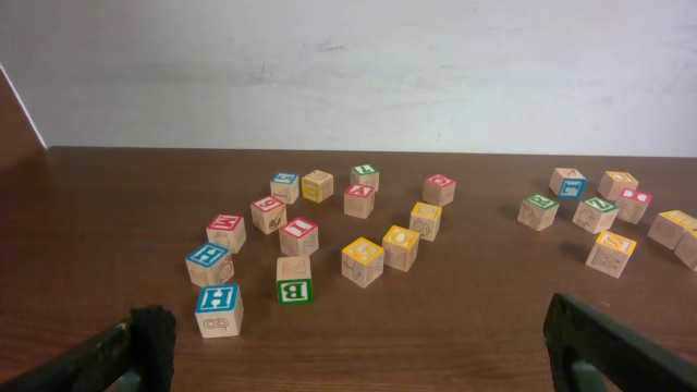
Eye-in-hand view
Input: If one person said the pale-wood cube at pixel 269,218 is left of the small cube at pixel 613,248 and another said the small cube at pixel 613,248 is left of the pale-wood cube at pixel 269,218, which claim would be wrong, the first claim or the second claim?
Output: The second claim.
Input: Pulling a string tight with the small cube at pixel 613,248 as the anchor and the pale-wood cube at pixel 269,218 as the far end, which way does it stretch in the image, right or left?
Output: Left.
